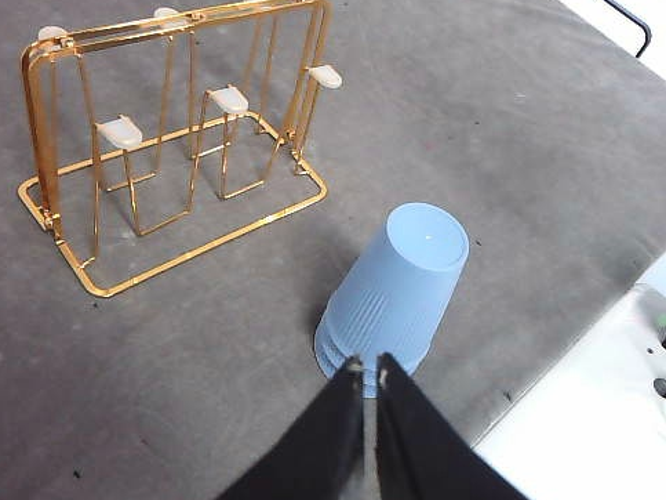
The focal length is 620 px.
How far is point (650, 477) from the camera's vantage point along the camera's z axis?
0.50 metres

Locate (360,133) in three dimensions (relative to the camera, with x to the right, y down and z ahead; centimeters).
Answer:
(3.0, -12.7, 67.3)

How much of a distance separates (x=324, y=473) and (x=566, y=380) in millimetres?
507

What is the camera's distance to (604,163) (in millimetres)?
750

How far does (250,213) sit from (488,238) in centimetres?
23.9

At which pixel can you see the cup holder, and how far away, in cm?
[174,127], 61.2 cm

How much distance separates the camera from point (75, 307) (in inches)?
18.68

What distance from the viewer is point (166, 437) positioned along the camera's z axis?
17.06 inches

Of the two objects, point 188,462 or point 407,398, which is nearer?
point 407,398

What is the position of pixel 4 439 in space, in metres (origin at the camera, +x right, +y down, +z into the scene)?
(-0.204, 0.118, 0.410)

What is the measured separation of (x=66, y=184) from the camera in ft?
1.77

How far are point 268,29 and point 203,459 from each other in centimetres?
51.5

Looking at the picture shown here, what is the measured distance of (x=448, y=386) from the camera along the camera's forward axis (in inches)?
19.97

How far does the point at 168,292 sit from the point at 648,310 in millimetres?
457

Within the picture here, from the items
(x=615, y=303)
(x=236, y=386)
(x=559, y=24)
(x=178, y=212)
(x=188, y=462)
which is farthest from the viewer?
(x=559, y=24)

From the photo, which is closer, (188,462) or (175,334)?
(188,462)

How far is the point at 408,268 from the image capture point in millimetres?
378

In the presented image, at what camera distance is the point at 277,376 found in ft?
1.57
